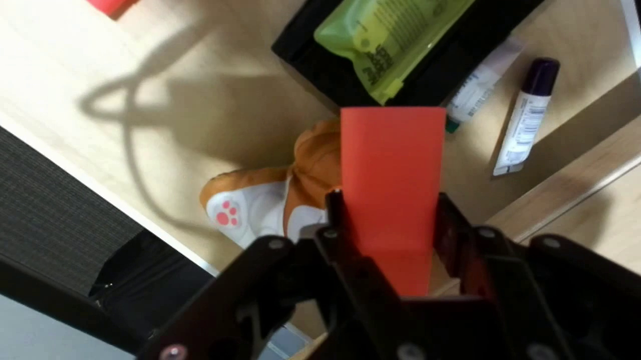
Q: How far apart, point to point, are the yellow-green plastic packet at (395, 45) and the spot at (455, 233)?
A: The yellow-green plastic packet at (395, 45) and the spot at (455, 233) are 11.0 cm apart.
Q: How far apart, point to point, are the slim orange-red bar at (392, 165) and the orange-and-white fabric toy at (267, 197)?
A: The slim orange-red bar at (392, 165) and the orange-and-white fabric toy at (267, 197) are 8.7 cm apart.
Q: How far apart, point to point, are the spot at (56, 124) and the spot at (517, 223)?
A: The spot at (56, 124) and the spot at (517, 223) are 28.1 cm apart.
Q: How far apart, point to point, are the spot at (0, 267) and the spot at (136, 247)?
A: The spot at (0, 267) and the spot at (136, 247) are 41.3 cm apart.
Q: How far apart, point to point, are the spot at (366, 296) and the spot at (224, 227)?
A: The spot at (366, 296) and the spot at (224, 227) are 15.2 cm apart.
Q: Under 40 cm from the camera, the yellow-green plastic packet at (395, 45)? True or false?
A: True
